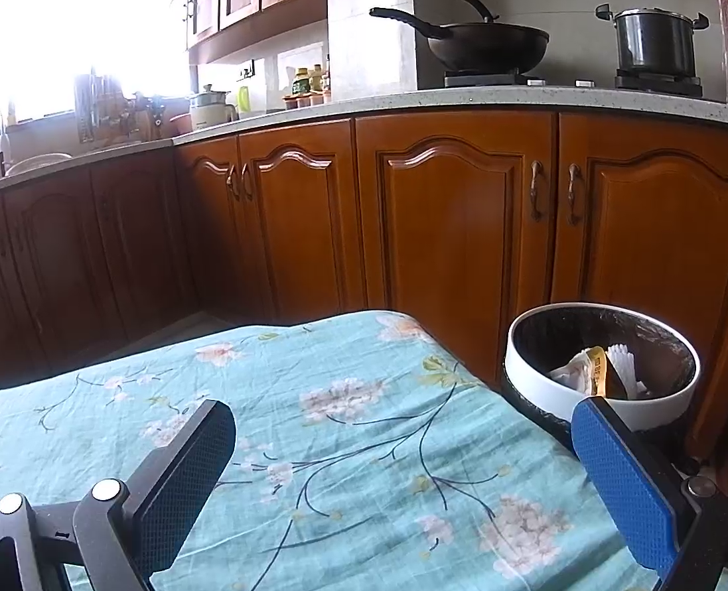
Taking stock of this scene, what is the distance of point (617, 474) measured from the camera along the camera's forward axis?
0.077 meters

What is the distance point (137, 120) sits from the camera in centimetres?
149.4

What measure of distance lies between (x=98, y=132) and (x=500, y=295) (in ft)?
5.275

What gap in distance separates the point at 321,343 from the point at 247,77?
179.3cm

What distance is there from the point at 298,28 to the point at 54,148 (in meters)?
1.134

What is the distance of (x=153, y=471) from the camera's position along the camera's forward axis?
0.077m

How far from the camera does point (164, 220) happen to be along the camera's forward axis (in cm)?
139.5

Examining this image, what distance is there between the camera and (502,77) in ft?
2.722

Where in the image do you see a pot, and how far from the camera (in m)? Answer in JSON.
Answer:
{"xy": [657, 43], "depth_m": 0.610}

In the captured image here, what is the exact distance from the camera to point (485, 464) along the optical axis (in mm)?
249

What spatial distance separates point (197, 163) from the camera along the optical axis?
1283mm

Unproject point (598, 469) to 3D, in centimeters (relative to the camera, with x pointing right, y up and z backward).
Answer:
(5.7, -4.5, -8.7)

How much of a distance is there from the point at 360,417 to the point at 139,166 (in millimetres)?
1363

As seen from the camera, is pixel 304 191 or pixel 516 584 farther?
pixel 304 191

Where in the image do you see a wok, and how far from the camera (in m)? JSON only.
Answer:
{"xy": [484, 43], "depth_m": 0.803}

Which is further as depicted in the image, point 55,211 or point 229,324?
point 229,324

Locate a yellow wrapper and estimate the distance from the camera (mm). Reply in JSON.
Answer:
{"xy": [595, 368], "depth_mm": 279}

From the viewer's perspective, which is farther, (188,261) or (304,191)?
(188,261)

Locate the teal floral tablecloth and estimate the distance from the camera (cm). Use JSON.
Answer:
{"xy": [345, 461], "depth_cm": 26.6}

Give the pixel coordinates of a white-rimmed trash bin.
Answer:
(537, 368)

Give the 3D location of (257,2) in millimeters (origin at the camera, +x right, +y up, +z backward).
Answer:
(-431, 1087, -1269)

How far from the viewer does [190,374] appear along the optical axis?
1.257 ft
